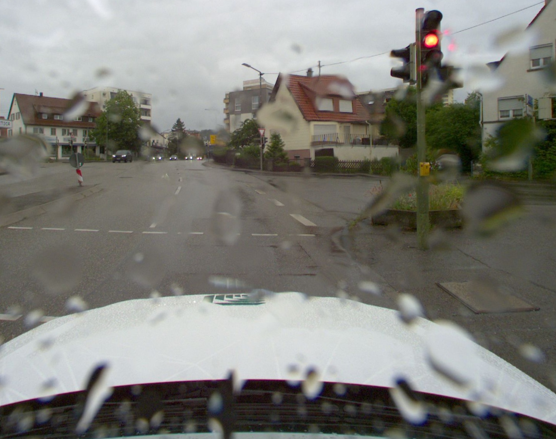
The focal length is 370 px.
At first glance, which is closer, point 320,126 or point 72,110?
point 320,126

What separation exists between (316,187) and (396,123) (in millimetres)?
21096

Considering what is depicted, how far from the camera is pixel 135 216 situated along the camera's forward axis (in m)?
8.74

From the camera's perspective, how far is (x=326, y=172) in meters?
26.8

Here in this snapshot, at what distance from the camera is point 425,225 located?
234 inches

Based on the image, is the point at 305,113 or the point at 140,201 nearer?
the point at 140,201

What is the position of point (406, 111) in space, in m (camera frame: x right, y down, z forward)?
(13.15, -11.26, 39.75)

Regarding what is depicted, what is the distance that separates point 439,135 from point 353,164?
8134mm

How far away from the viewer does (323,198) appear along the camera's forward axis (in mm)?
12676

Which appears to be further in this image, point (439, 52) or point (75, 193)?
point (75, 193)

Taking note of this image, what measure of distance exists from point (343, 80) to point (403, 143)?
31.5ft

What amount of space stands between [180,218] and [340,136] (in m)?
28.0

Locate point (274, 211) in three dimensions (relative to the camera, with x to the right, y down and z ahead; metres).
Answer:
(-0.14, -0.23, 9.90)

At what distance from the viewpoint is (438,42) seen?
5282mm

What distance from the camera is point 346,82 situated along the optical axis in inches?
1523

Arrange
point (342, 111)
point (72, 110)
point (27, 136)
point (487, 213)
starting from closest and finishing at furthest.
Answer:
point (487, 213), point (342, 111), point (27, 136), point (72, 110)

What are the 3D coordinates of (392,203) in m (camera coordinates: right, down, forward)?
(2.14, -0.35, 7.63)

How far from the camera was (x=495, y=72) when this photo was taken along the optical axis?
78.7ft

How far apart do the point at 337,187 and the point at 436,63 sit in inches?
427

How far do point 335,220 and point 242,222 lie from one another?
213 cm

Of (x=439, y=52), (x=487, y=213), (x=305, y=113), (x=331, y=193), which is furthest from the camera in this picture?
(x=305, y=113)

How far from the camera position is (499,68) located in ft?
78.2

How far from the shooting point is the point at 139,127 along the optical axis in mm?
70633
